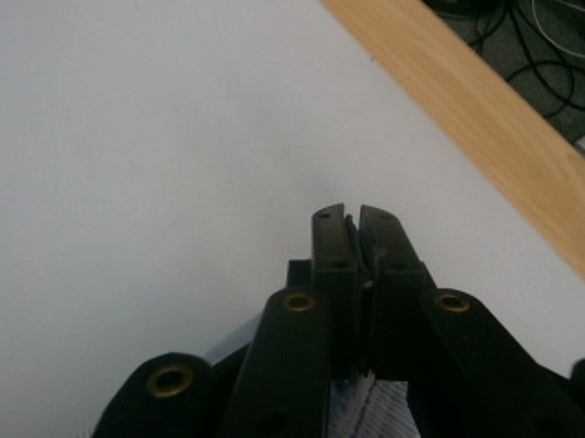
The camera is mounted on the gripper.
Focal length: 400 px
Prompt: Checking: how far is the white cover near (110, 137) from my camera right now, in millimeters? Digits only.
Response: 193

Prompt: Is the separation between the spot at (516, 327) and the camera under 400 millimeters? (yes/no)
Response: Yes.

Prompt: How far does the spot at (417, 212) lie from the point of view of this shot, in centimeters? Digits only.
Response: 20.0

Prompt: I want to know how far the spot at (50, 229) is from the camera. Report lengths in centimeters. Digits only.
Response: 17.1

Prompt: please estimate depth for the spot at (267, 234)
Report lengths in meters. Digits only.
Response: 0.184

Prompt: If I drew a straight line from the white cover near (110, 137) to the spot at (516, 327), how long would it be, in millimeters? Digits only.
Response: 212

